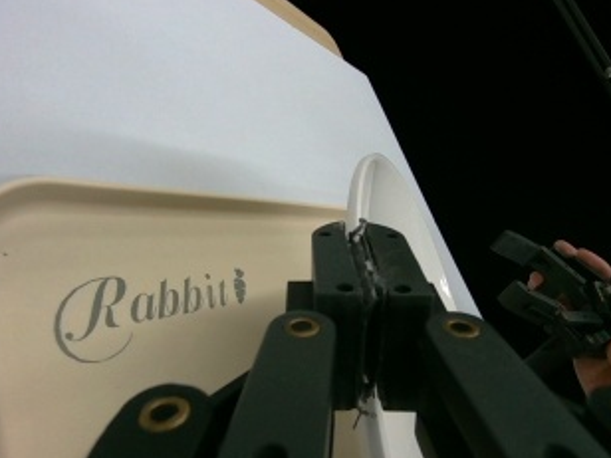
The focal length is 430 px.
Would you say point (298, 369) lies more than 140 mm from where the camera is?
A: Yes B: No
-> B
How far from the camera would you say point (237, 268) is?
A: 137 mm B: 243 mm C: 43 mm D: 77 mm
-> B
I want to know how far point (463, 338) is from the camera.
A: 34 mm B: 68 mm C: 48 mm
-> B
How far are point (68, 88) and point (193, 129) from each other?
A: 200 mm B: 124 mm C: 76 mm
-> C
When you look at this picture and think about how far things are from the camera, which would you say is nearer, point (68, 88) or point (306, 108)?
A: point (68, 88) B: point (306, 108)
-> A
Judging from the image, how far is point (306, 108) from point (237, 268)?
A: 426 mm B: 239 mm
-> B
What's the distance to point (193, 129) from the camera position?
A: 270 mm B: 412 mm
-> A
